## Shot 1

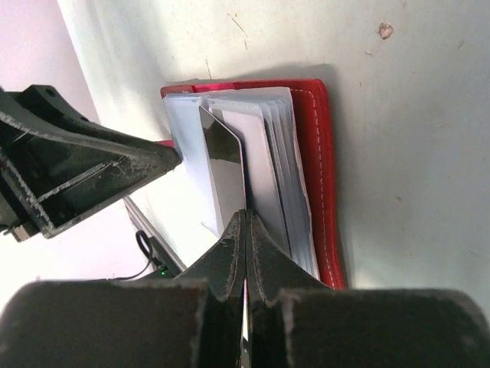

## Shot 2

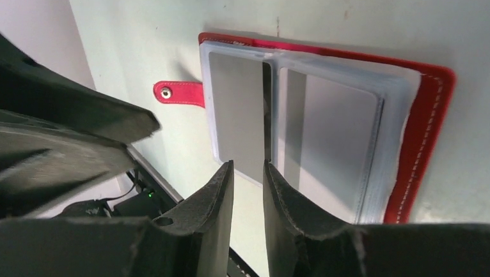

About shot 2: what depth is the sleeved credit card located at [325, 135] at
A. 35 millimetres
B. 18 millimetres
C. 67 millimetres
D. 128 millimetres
D
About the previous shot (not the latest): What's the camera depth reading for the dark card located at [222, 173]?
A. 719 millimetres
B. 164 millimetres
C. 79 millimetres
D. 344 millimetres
B
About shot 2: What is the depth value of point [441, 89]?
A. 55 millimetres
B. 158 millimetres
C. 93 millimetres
C
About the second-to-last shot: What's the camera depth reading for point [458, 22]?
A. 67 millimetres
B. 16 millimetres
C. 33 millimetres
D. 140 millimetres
A
